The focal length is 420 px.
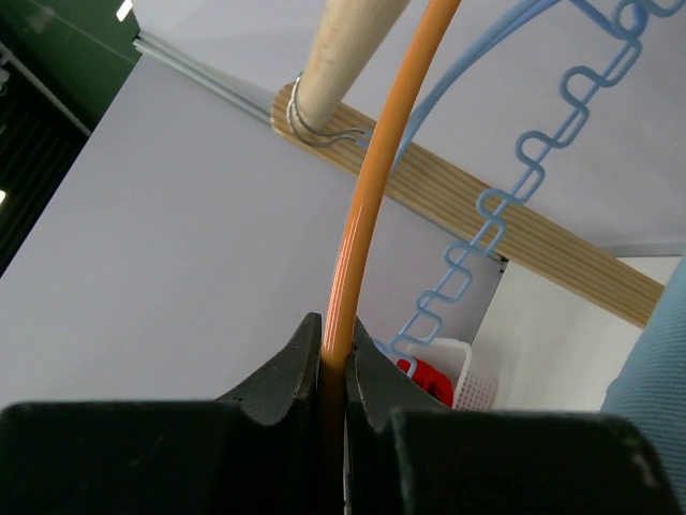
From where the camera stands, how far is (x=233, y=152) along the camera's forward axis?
35.29 inches

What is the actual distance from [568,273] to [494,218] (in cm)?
10.0

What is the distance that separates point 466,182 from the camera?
1.188 ft

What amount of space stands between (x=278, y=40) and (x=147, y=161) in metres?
0.396

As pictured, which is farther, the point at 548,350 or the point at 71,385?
the point at 71,385

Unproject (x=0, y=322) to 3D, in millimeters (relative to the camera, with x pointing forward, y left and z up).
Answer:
(788, 650, -116)

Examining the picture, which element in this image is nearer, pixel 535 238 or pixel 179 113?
pixel 535 238

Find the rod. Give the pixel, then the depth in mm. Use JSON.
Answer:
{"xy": [343, 54], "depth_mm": 186}

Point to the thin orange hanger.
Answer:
[370, 193]

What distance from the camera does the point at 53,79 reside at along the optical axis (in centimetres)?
236.0

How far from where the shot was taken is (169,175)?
0.865m

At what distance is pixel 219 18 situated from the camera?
2.154 feet

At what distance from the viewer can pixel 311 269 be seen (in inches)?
36.97

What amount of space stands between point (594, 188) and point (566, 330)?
258 mm

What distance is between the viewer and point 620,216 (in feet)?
2.095

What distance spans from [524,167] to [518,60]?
223 mm

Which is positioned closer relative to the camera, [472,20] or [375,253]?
[472,20]

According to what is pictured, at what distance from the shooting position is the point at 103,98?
7.365ft

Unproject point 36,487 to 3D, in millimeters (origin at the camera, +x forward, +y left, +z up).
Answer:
(31, 23, -17)
